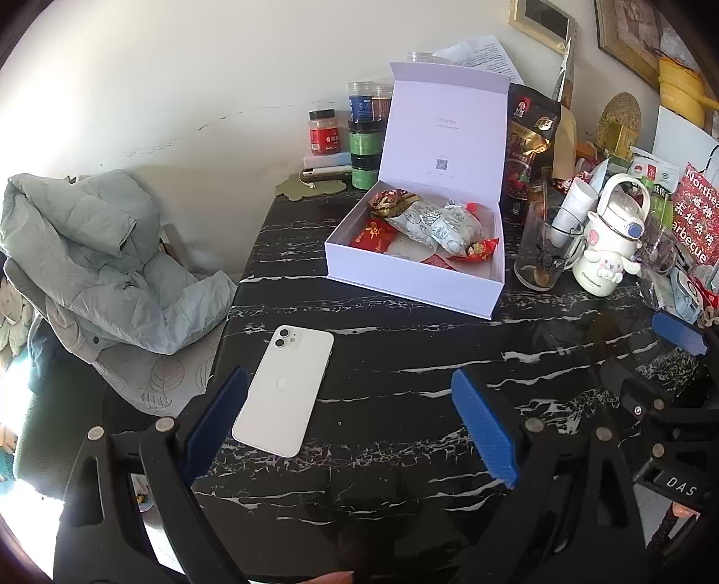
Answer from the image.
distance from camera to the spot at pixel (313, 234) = 46 cm
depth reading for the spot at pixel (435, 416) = 23 cm
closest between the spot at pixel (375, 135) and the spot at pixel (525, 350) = The spot at pixel (525, 350)
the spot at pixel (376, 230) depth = 41 cm
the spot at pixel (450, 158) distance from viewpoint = 43 cm
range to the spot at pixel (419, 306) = 33 cm
